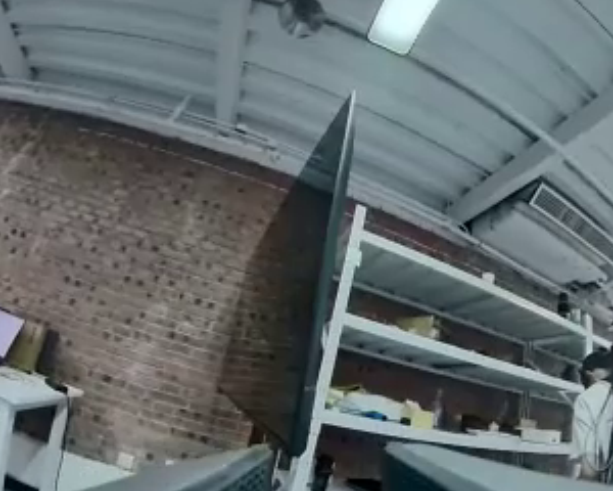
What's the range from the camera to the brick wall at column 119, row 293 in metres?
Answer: Looking through the camera, the brick wall at column 119, row 293 is about 1.69 metres away.
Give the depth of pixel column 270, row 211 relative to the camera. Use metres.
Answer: From the viewpoint of this photo, pixel column 270, row 211 is 2.14 metres away.
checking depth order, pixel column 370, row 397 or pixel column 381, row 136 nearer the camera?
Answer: Between pixel column 381, row 136 and pixel column 370, row 397, the nearer to the camera turns out to be pixel column 370, row 397.
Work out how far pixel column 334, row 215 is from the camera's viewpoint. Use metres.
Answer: From where the picture was taken, pixel column 334, row 215 is about 0.53 metres away.
